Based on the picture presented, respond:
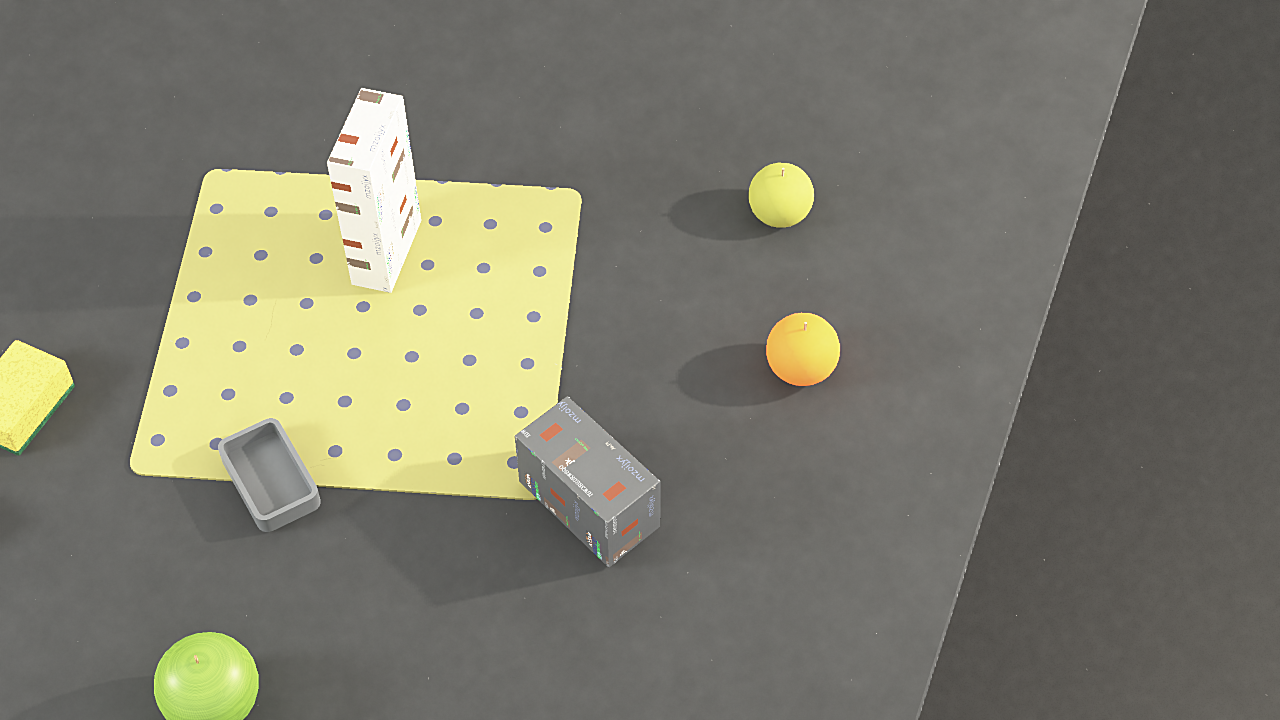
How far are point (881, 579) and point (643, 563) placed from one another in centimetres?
20.4

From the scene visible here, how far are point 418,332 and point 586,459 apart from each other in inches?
10.19

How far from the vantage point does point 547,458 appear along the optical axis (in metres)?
1.71

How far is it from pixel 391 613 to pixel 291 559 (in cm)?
10.4

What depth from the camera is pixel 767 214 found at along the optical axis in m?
1.91

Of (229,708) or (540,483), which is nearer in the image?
(229,708)

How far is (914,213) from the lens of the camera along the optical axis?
6.419ft

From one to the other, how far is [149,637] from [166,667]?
0.10 metres

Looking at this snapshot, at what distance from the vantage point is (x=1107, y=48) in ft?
6.83

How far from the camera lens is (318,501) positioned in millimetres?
1762

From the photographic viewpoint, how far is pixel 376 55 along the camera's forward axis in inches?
81.89

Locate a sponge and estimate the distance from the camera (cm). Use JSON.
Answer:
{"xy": [29, 393], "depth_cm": 179.2}

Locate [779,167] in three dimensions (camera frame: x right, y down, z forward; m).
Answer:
(0.132, -0.183, 1.917)

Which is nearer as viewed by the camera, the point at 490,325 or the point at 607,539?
the point at 607,539

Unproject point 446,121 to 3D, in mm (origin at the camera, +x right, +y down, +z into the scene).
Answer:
(-194, -239, 2028)

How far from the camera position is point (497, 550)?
68.67 inches

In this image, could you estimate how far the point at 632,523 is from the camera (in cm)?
170.6

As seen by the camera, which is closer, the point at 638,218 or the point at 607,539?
the point at 607,539
